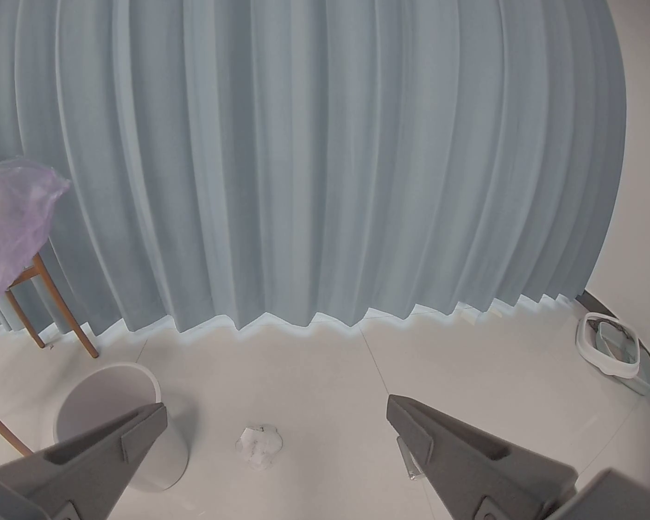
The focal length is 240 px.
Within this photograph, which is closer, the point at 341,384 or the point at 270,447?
the point at 270,447

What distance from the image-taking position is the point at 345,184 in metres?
0.628

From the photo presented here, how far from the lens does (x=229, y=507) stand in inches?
12.06

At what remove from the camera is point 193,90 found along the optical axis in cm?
48.1

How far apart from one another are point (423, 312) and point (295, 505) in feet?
2.549

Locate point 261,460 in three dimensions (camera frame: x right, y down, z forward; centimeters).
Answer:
(-12.2, 43.1, 40.0)

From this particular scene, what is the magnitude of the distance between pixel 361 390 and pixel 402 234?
1.504 ft

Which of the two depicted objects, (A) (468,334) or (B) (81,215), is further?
(A) (468,334)

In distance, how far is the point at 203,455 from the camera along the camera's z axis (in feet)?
1.301

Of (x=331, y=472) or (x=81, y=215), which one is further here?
(x=81, y=215)

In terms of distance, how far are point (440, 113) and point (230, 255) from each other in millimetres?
677

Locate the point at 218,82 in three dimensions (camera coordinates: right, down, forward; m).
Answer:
(-0.213, -0.399, 0.435)

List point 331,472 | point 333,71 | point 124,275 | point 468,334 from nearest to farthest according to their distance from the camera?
point 331,472
point 333,71
point 124,275
point 468,334

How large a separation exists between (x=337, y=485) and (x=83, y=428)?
536 millimetres

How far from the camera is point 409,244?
2.399ft

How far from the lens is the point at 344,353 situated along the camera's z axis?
2.378 feet

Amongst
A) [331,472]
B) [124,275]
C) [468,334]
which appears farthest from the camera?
[468,334]

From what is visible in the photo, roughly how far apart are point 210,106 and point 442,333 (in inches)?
38.40

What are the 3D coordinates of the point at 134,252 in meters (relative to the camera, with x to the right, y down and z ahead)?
(-0.592, -0.041, 0.610)

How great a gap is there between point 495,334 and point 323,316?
668 millimetres

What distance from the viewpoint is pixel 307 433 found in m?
0.491

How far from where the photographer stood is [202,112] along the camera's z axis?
0.497 m

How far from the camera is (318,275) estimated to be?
29.08 inches
